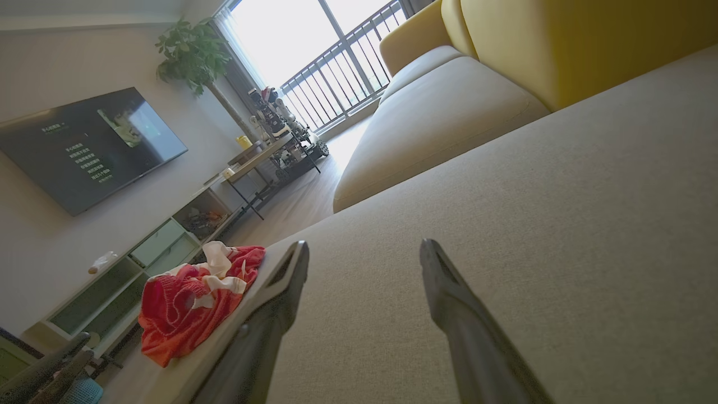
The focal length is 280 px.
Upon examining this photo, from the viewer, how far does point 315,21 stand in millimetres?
3588

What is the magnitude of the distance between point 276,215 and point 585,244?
7.851 feet

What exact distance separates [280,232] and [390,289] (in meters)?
1.84

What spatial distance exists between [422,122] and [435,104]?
0.423ft

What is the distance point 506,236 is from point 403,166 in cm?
46.5

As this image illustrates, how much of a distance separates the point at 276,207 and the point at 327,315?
2.48 m

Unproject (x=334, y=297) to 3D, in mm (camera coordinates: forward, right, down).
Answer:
(330, -30, 86)

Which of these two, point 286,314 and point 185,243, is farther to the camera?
point 185,243

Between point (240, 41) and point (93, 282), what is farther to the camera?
point (240, 41)

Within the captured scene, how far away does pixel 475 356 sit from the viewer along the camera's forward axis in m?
0.07

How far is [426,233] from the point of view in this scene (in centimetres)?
32.1

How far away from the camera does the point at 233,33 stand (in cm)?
368.2

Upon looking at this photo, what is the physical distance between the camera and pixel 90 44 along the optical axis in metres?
2.44

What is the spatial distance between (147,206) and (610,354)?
3.07 metres

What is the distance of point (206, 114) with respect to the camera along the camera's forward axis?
3.40 metres

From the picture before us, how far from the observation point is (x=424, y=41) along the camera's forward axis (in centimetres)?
248.7

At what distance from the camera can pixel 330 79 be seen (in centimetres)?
393.6

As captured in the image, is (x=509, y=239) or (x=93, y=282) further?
(x=93, y=282)

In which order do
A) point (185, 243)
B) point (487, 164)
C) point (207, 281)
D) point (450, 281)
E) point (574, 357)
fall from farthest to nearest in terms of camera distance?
point (185, 243) > point (207, 281) > point (487, 164) > point (574, 357) > point (450, 281)

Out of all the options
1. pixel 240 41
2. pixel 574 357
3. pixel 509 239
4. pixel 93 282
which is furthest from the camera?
pixel 240 41

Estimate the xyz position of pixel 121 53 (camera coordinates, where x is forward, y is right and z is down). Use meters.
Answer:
(2.699, -2.435, -1.748)

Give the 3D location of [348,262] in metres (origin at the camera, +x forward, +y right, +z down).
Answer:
(0.368, -0.015, 0.050)

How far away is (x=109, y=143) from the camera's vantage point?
2.25 metres
